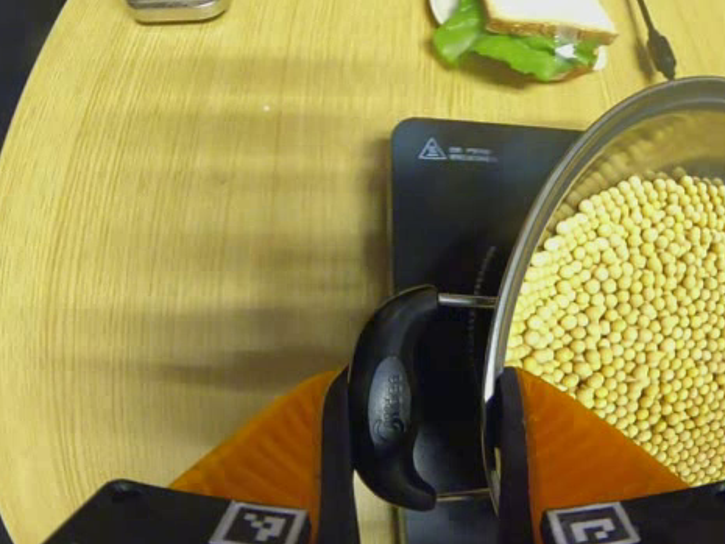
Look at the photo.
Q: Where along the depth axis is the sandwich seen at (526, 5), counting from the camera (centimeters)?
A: 26.3cm.
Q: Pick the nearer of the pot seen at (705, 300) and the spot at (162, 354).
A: The pot seen at (705, 300).
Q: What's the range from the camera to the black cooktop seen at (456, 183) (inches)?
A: 8.9in.
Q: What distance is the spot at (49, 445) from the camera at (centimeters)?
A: 21.8cm.
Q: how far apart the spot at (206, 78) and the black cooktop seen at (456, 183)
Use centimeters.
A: 16.8cm.
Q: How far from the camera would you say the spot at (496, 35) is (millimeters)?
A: 265mm.
